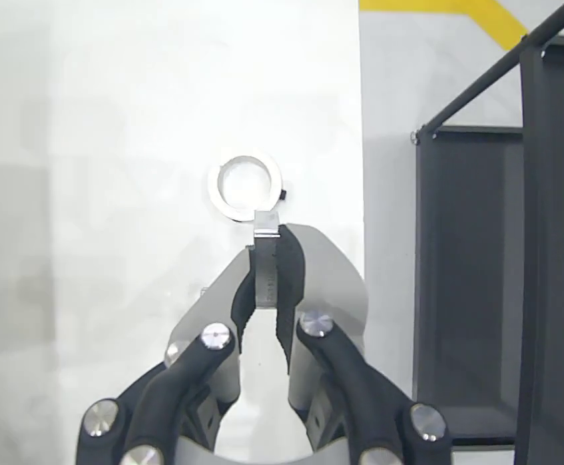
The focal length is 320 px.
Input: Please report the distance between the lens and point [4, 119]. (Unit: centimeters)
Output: 21.6
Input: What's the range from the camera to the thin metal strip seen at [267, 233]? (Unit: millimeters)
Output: 117
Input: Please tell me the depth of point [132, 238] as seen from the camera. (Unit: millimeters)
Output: 219
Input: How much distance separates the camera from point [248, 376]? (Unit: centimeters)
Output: 22.2
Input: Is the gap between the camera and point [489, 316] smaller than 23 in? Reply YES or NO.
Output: NO.
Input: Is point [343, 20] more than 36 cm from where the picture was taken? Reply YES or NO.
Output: NO.
